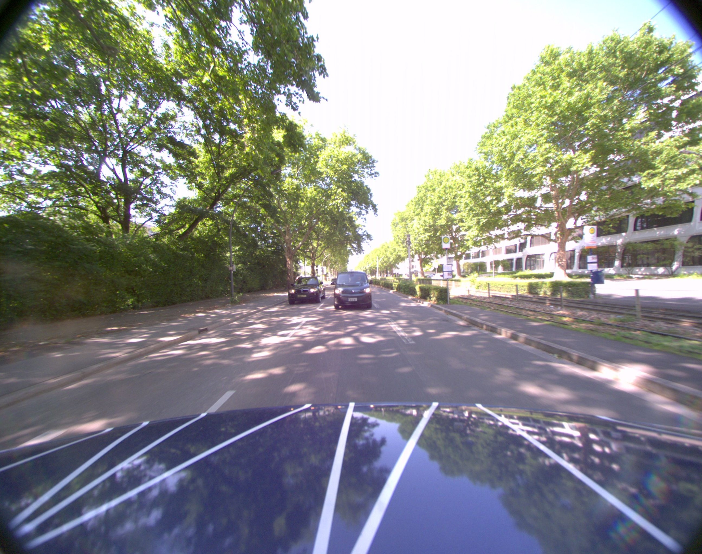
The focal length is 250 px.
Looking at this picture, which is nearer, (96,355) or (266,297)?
(96,355)

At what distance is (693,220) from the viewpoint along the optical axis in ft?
81.3

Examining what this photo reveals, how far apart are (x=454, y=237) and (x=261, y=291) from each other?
41.9 m

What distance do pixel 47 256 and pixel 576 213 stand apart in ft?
129

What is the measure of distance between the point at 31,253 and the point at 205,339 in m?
6.92

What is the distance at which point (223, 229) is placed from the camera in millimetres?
18929

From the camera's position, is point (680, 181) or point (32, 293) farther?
point (680, 181)

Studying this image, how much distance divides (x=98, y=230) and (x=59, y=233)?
4.23ft

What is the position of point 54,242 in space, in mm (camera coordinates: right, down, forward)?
(-10438, -1303, 8642)

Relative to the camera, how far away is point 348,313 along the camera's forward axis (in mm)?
11169

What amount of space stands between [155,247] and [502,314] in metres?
17.0

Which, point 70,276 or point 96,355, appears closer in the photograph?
point 96,355

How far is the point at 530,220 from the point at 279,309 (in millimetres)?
31843

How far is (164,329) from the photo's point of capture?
8.40 metres

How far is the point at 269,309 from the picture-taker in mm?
14115

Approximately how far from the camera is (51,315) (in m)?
8.93

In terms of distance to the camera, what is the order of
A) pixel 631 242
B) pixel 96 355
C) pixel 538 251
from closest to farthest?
pixel 96 355
pixel 631 242
pixel 538 251

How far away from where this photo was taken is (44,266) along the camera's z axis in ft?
27.7

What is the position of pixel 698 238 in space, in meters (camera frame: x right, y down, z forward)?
(34.70, -4.12, 24.73)

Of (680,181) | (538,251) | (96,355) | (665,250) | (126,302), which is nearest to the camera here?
(96,355)

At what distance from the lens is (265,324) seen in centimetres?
934

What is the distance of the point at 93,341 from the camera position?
6758 millimetres

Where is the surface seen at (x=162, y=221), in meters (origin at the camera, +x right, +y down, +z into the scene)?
(-12.03, -3.66, 15.63)
